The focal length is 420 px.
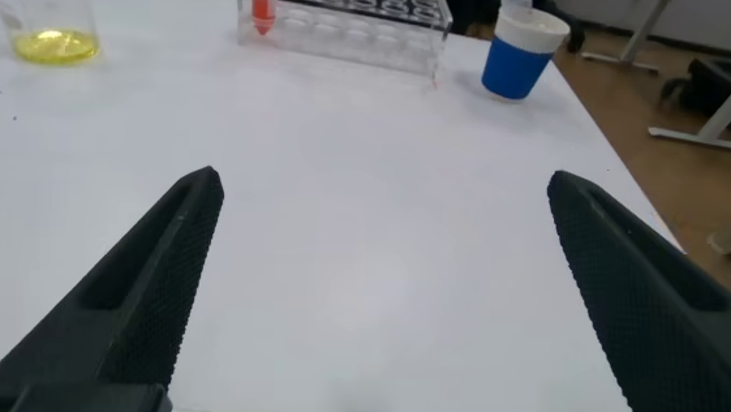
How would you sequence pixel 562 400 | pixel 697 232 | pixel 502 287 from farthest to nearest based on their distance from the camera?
1. pixel 697 232
2. pixel 502 287
3. pixel 562 400

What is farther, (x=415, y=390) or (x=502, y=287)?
(x=502, y=287)

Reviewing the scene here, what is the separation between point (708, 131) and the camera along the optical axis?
2113 millimetres

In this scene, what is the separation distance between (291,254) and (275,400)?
3.77 inches

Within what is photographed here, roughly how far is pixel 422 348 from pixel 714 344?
189 millimetres

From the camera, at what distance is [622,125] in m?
2.193

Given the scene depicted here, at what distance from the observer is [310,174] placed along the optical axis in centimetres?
34.7

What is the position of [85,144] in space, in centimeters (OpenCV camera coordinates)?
(-22.1, -4.9, 32.3)

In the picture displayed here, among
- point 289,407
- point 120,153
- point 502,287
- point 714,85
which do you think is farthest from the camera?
point 714,85

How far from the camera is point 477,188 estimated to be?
0.376 m

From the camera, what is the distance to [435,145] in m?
0.413

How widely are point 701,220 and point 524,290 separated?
1.850m

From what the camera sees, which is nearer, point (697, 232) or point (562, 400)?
point (562, 400)

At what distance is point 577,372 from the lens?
0.863ft

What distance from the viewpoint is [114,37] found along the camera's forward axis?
0.452m

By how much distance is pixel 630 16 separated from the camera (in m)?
3.339

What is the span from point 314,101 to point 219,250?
0.213 m

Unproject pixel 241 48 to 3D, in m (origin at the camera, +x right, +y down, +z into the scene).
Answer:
(-0.145, -0.184, 0.488)

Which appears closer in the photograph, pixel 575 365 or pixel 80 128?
pixel 575 365

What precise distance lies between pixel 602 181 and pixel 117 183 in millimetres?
431

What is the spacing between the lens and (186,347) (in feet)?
0.743

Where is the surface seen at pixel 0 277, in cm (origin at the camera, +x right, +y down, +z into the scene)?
(-20.8, 4.0, 23.3)

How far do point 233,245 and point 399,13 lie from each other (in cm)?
33.8
